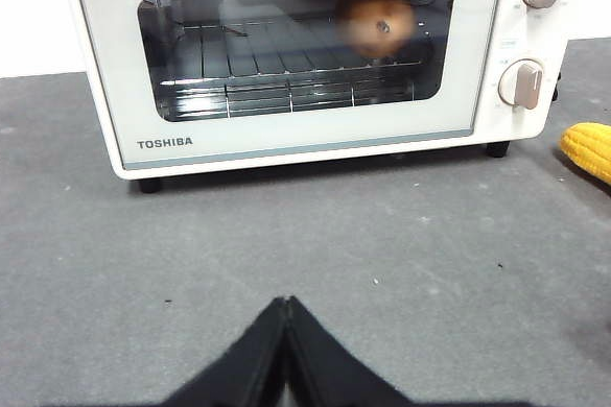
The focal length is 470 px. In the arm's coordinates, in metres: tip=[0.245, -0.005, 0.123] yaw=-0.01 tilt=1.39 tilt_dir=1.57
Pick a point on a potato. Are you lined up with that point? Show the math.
Potato: at (378, 23)
Where the gripper would land if it went straight down: below the image
Offset right in the image ≈ 0.068 m
Offset up in the image ≈ 0.279 m
Image right, in the arm's axes = (cos(yaw), sin(yaw)) = (cos(-0.01), sin(-0.01)) = (1.000, -0.010)
Image up, in the arm's axes = (-sin(yaw), cos(yaw)) = (0.010, 1.000)
Move = offset right · image right + offset up · image up = 0.068 · (1.000, -0.010) + 0.279 · (0.010, 1.000) = (0.071, 0.278) m
New position = tip + move = (0.245, -0.005) + (0.071, 0.278) = (0.316, 0.273) m
Distance to move = √(0.071² + 0.278²) = 0.287 m
Lined up (within 0.02 m)? 0.287 ≥ 0.02, so no
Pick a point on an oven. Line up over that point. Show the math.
Oven: at (298, 148)
Where the gripper would land if it went straight down: below the image
Offset right in the image ≈ 0.008 m
Offset up in the image ≈ 0.270 m
Image right, in the arm's axes = (cos(yaw), sin(yaw)) = (cos(-0.01), sin(-0.01)) = (1.000, -0.010)
Image up, in the arm's axes = (-sin(yaw), cos(yaw)) = (0.010, 1.000)
Move = offset right · image right + offset up · image up = 0.008 · (1.000, -0.010) + 0.270 · (0.010, 1.000) = (0.011, 0.270) m
New position = tip + move = (0.245, -0.005) + (0.011, 0.270) = (0.256, 0.265) m
Distance to move = √(0.011² + 0.270²) = 0.270 m
Lined up before the move (within 0.02 m)? 0.270 ≥ 0.02, so no
